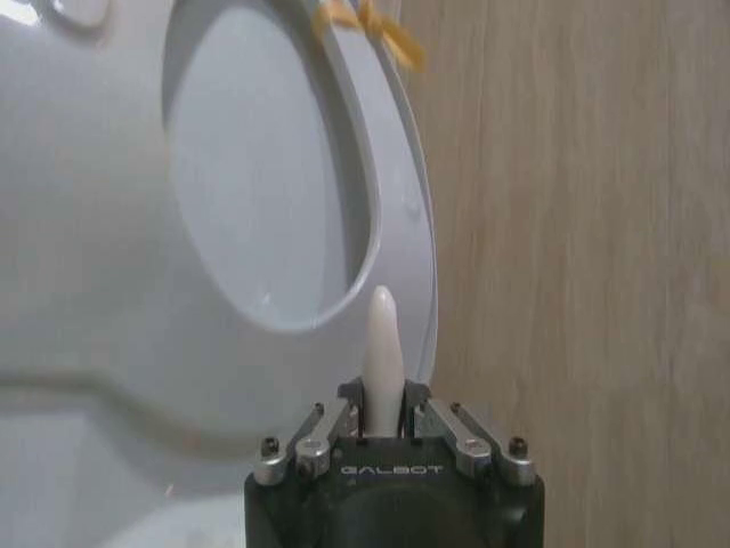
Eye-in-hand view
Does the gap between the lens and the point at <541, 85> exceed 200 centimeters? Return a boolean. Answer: False
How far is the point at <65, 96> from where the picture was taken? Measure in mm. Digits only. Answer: 202
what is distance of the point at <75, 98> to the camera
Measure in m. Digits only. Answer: 0.206
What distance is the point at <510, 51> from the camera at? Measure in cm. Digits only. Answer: 74.2
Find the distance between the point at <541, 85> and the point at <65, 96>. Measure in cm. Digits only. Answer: 71.7
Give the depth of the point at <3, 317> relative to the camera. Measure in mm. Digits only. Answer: 186
